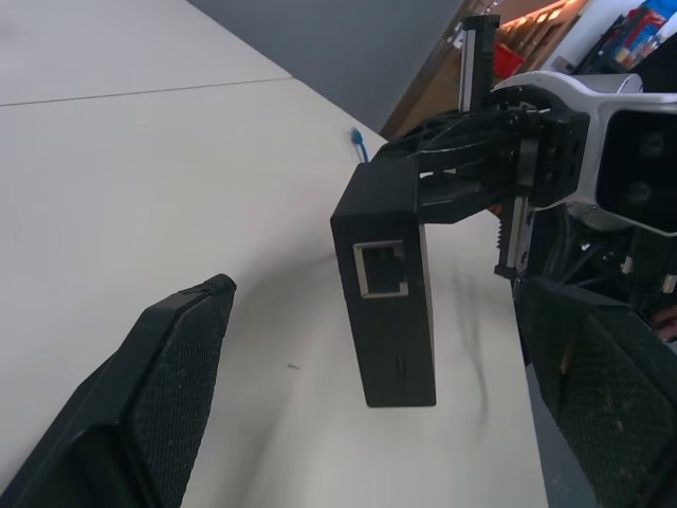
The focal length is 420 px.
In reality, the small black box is 2 cm wide.
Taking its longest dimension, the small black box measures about 7 cm.
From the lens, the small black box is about 9 cm away.
